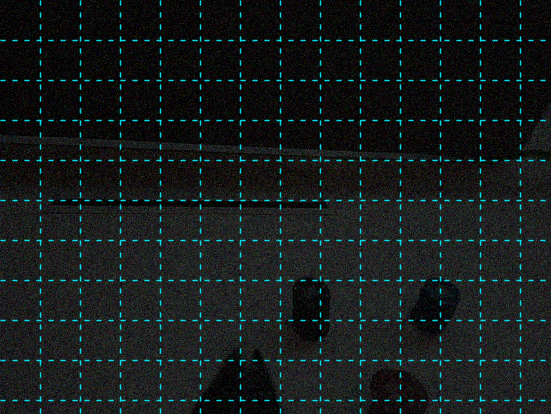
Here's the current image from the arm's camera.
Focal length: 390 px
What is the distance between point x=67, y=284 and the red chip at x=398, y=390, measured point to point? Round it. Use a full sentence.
The distance from point x=67, y=284 to the red chip at x=398, y=390 is 35 cm.
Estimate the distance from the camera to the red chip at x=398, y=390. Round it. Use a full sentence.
Measured from the camera, the red chip at x=398, y=390 is 33 cm away.
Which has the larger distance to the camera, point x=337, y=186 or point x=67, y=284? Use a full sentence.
Checking point x=337, y=186 against point x=67, y=284, the farther from the camera turns out to be point x=337, y=186.
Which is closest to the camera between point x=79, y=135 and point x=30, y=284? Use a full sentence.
Checking point x=79, y=135 against point x=30, y=284, the one with less depth is point x=30, y=284.
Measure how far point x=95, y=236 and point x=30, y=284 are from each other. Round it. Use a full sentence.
The actual distance between point x=95, y=236 and point x=30, y=284 is close to 9 cm.
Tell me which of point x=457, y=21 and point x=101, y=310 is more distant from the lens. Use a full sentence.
In this photo, of point x=457, y=21 and point x=101, y=310, the more distant one is point x=457, y=21.
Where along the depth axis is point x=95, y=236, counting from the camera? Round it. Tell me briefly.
The camera is separated from point x=95, y=236 by 48 cm.
